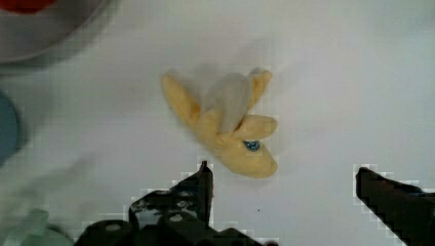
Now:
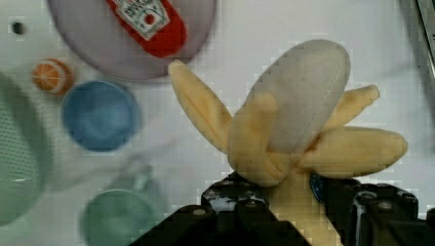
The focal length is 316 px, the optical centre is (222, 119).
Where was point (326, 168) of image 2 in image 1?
moved
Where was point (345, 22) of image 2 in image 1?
out of view
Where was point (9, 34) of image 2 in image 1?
out of view
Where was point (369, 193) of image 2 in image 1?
on the gripper
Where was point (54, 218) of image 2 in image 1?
out of view
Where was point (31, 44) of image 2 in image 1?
out of view
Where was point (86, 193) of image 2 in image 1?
out of view
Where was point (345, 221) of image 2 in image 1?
on the gripper
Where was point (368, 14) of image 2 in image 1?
out of view
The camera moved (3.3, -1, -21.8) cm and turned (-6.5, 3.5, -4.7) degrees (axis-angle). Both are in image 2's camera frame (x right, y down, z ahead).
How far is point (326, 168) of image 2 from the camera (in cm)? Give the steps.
In image 1: it moved, so can't triangulate
Depth ~ 17.0 cm
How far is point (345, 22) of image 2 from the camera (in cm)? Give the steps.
In image 1: out of view, so can't triangulate
Depth ~ 48.9 cm
